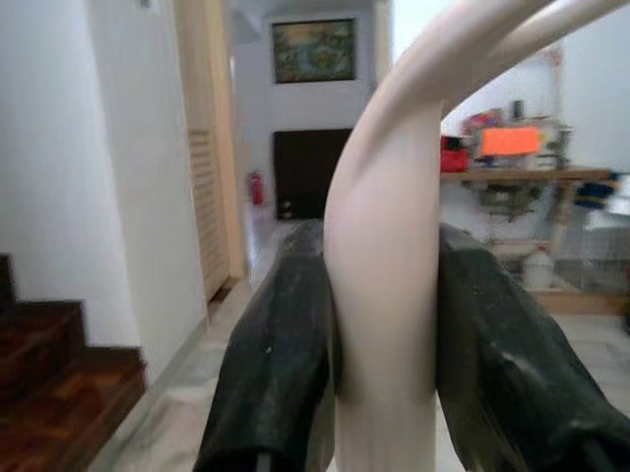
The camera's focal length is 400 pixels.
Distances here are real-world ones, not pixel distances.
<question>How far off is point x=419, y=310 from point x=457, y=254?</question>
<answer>1.2 cm</answer>
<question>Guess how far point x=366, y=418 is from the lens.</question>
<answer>7.8 cm</answer>
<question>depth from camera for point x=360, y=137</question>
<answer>6.5 cm</answer>
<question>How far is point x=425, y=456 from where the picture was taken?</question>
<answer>8.6 cm</answer>
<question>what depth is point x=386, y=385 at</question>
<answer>7.4 cm</answer>
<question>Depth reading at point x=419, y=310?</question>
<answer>6.9 cm</answer>
